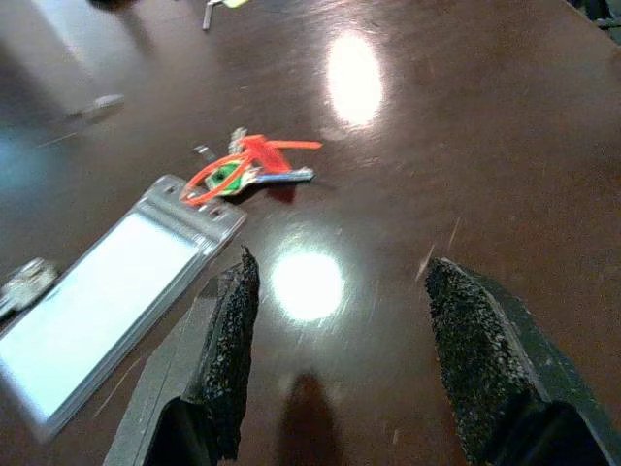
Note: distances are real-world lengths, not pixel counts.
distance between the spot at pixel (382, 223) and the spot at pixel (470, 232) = 0.035 meters
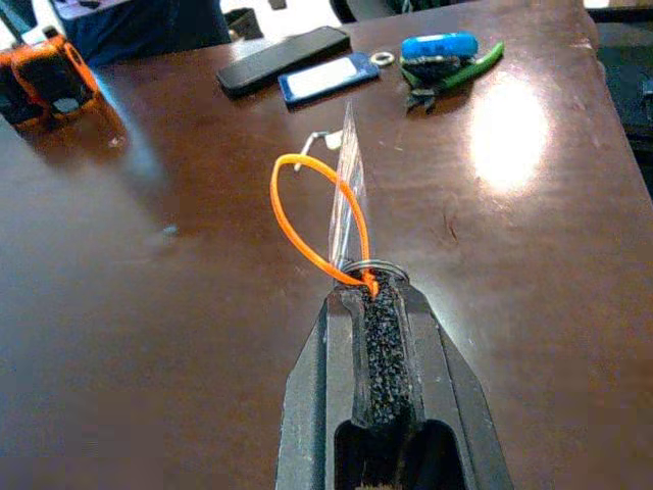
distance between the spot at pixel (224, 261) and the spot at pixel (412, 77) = 0.233 meters
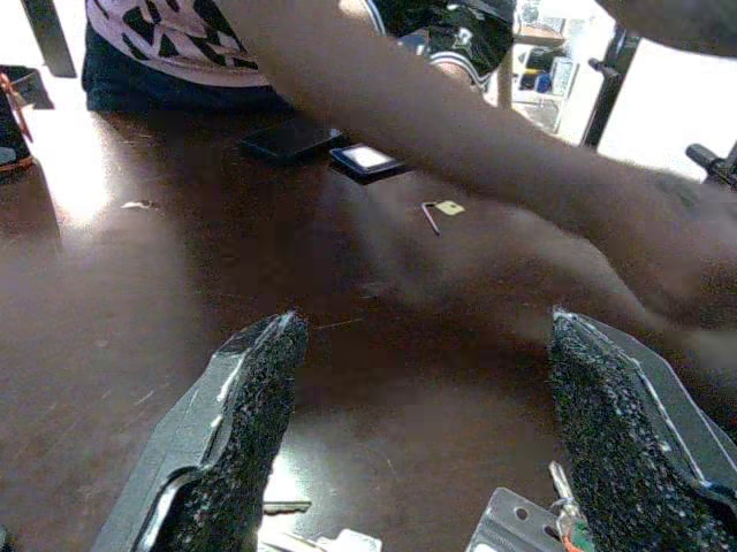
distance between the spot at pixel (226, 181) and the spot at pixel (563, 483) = 0.405 meters
